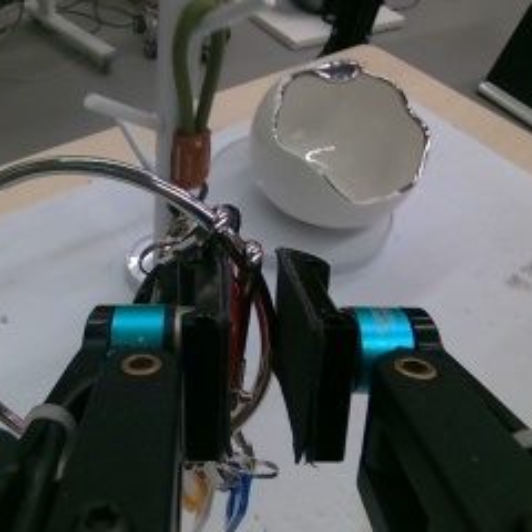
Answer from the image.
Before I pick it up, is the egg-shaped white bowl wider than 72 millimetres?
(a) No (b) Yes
b
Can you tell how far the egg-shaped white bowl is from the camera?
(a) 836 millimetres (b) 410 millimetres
b
